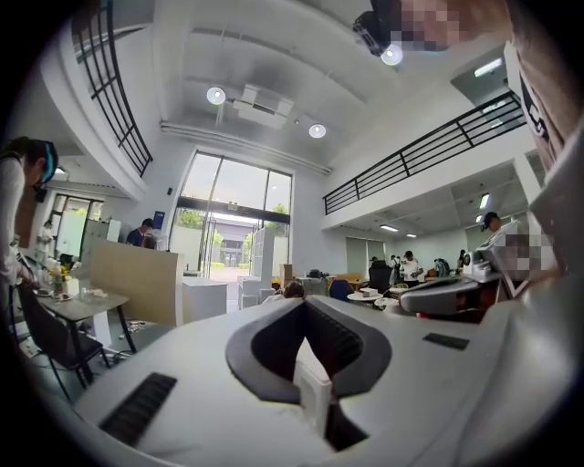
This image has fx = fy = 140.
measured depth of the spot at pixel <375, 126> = 3.023 m
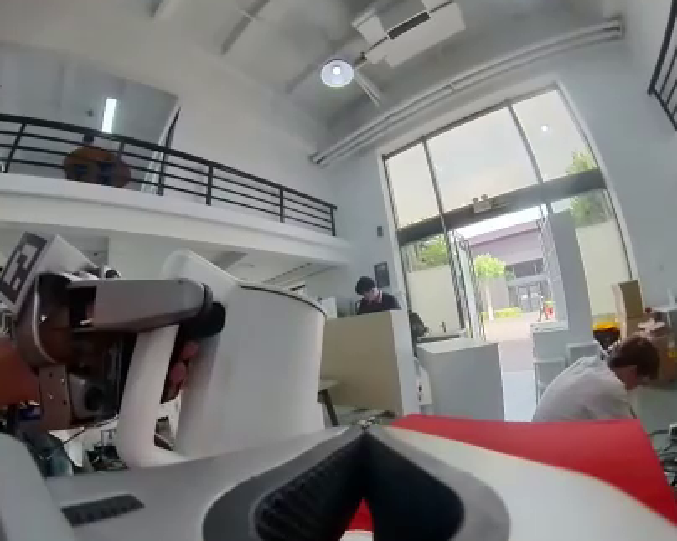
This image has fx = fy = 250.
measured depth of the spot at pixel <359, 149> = 4.291 m
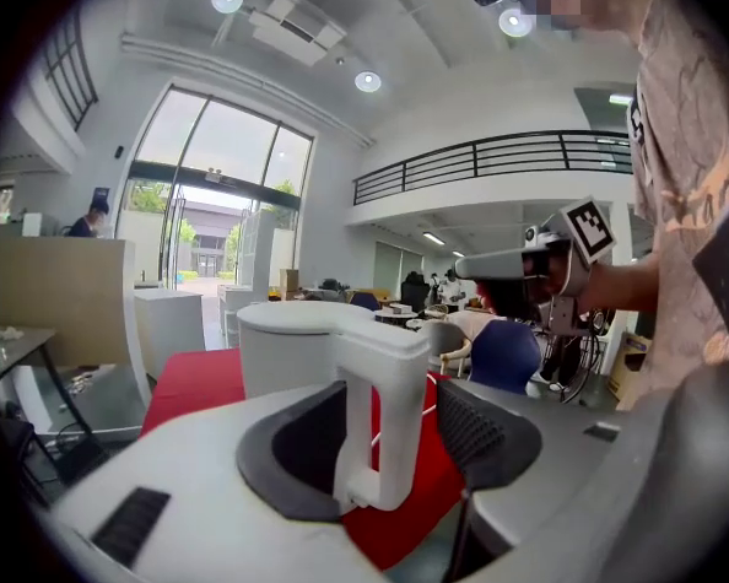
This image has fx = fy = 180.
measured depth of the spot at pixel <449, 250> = 5.968 m
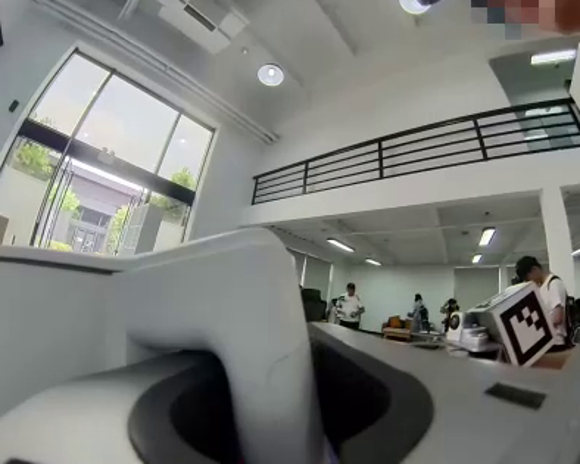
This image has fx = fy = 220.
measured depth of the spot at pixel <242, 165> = 4.575 m
